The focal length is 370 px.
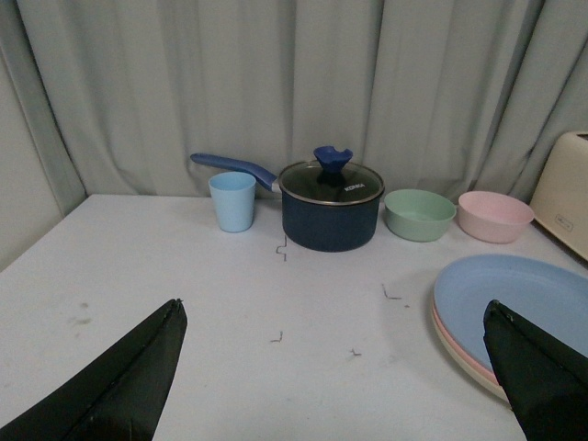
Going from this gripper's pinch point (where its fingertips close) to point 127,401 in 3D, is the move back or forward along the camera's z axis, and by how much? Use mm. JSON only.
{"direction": "back", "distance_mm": 29}

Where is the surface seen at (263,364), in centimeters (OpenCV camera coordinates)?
(-3.3, 15.0, 39.6)

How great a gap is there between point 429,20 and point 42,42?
1.876ft

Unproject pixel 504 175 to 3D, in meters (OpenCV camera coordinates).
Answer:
(0.384, -0.090, 0.661)

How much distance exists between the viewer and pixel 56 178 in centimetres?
63.8

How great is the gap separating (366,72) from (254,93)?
0.18m

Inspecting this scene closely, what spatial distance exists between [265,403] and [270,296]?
6.09 inches

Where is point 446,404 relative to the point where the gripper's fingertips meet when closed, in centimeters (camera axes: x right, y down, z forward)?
(14.1, 15.4, 25.5)

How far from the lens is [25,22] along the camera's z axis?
0.54m

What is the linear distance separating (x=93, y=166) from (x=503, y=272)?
0.71m

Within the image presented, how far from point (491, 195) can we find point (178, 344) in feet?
2.28

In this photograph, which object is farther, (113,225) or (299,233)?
(113,225)

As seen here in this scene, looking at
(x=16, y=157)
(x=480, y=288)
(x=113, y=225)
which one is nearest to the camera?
(x=480, y=288)

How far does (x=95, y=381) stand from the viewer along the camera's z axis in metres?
0.07

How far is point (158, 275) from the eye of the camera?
0.53 metres

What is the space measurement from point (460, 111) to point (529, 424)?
615 mm

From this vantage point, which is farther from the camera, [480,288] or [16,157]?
[16,157]

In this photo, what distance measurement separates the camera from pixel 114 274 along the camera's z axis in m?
0.53

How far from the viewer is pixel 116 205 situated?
0.69 metres

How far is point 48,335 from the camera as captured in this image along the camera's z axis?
0.43 m

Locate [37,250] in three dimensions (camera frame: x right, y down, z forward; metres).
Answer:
(-0.404, 0.039, 0.572)

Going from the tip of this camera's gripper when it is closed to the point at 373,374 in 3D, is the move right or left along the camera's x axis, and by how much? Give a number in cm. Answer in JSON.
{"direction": "right", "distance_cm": 7.6}

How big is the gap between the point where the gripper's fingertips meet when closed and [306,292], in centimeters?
40.2

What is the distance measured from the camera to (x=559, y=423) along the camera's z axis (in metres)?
0.07

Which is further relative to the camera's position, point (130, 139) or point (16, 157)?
point (130, 139)

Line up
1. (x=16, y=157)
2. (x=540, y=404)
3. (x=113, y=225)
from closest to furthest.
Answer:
1. (x=540, y=404)
2. (x=16, y=157)
3. (x=113, y=225)

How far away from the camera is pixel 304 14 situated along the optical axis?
1.701 ft
